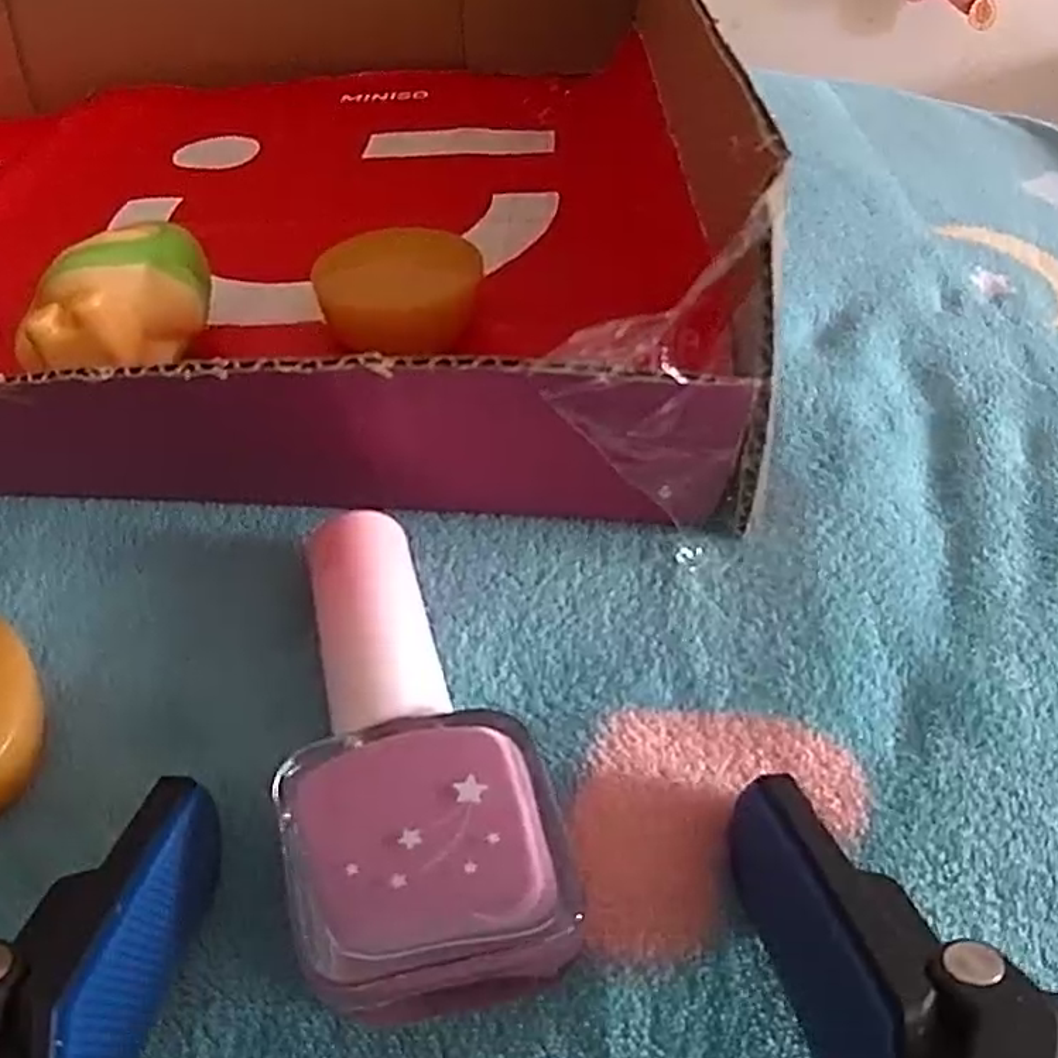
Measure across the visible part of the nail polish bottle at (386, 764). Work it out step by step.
Physical size ≈ 3.3 cm
Opposite edges: (274, 787), (529, 736)
Apparent size = √((529 - 274)² + (787 - 736)²) = 260 px
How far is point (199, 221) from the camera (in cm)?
23.8
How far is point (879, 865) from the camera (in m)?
0.108
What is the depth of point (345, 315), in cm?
17.2
